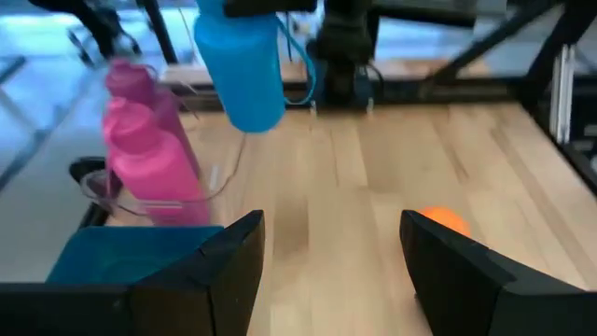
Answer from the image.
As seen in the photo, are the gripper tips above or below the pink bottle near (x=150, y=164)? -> below
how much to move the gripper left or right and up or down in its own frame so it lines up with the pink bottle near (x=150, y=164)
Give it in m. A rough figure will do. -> left 0.16m and down 0.04m
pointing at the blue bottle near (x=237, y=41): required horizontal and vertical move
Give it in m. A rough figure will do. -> left 0.07m and up 0.07m
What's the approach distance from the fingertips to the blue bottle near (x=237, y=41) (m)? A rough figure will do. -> 0.18m
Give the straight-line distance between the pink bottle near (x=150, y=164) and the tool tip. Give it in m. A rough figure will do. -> 0.26m
